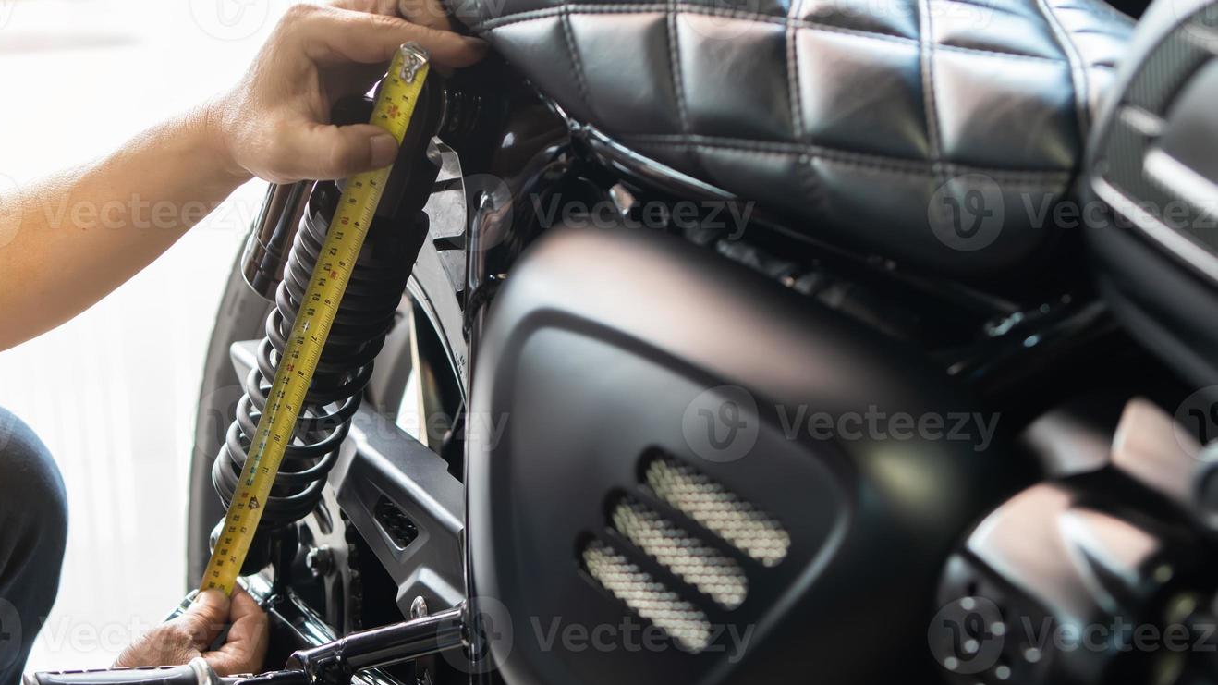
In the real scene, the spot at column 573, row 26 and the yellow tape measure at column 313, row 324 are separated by twenty-five centimetres, point to point.
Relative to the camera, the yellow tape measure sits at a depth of ninety-six centimetres.
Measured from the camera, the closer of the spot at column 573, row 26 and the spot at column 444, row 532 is the spot at column 573, row 26.
